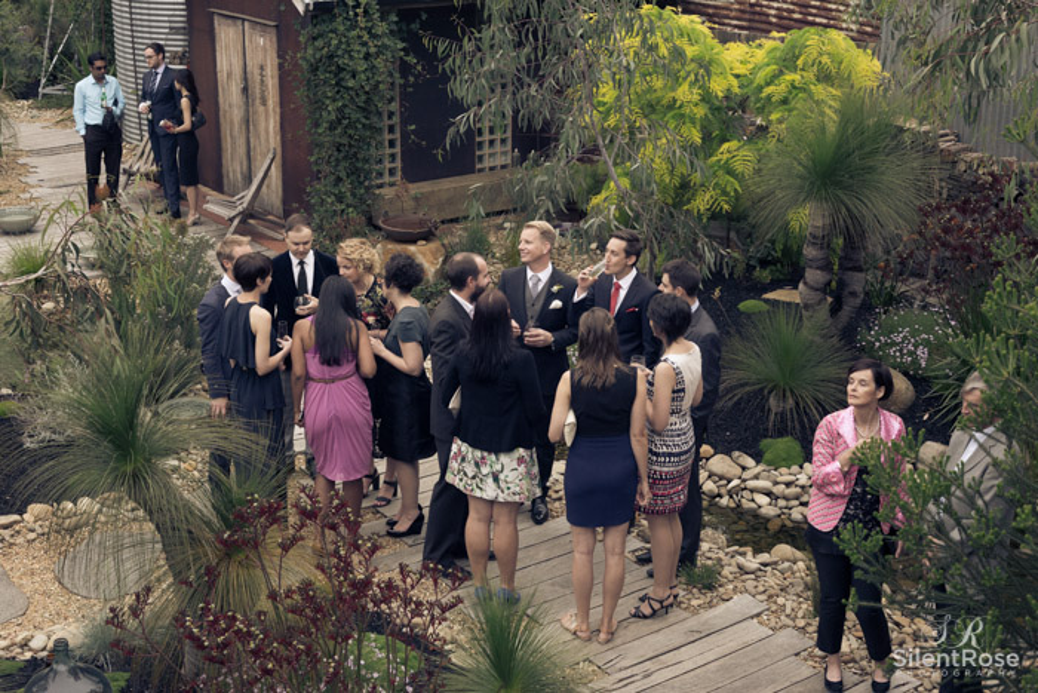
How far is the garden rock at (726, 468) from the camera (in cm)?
881.2
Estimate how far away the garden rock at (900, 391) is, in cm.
935.2
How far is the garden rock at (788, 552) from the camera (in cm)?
768.8
